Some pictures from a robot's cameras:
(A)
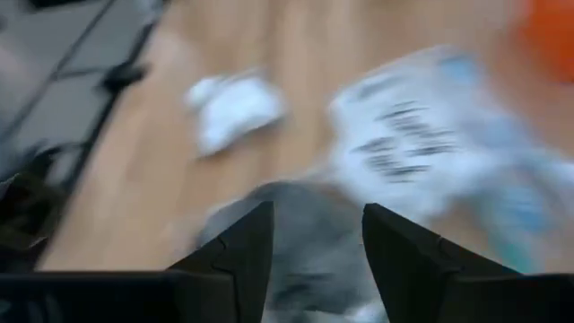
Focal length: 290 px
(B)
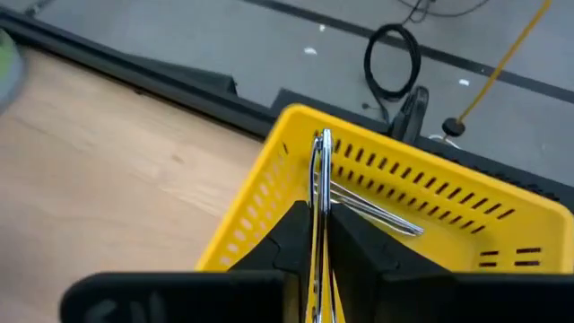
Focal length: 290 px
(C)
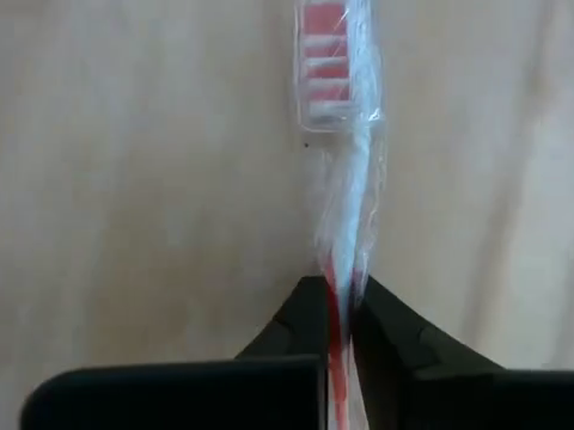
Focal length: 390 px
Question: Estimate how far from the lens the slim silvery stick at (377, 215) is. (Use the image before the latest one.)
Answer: 18.4 centimetres

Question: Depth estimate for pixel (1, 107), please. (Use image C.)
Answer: 8.4 centimetres

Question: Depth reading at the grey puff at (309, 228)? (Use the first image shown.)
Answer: 19.3 centimetres

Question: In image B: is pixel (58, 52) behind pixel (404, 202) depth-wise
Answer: yes

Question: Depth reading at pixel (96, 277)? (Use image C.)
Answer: 9.1 centimetres

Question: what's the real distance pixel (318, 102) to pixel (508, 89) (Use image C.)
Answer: 7.4 centimetres

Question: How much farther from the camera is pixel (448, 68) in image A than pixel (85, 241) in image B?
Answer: 4.5 centimetres

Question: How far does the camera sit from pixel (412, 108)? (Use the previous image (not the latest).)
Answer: 17.6 centimetres

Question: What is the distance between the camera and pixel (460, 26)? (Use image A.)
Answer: 30.4 centimetres

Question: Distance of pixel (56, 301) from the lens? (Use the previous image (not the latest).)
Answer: 16.7 centimetres

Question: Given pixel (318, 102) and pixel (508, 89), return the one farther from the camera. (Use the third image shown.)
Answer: pixel (508, 89)

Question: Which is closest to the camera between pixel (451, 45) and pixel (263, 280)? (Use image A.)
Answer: pixel (263, 280)

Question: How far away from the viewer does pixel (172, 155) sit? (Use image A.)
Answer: 26.6 centimetres

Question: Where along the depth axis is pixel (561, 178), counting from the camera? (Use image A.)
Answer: 16.6 centimetres

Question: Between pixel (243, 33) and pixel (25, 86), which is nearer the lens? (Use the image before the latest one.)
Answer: pixel (25, 86)

